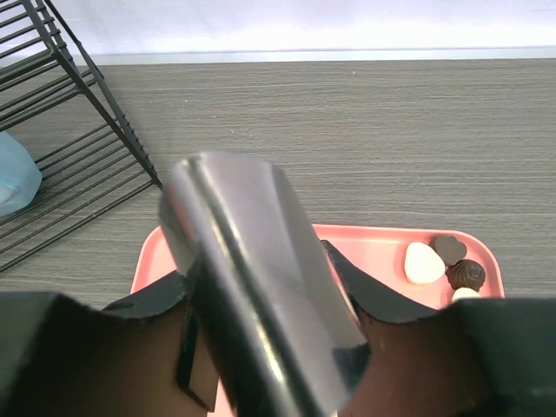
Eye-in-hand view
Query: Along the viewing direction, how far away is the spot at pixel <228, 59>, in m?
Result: Depth: 0.423 m.
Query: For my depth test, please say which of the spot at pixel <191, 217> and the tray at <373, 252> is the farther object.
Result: the tray at <373, 252>
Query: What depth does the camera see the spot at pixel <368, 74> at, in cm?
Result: The depth is 39.3 cm.
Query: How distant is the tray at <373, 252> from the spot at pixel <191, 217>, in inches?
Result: Around 9.4 in, point to point.
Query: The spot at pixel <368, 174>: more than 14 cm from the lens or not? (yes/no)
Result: yes
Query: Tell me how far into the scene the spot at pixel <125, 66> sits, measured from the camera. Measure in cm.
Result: It's about 42.8 cm away.
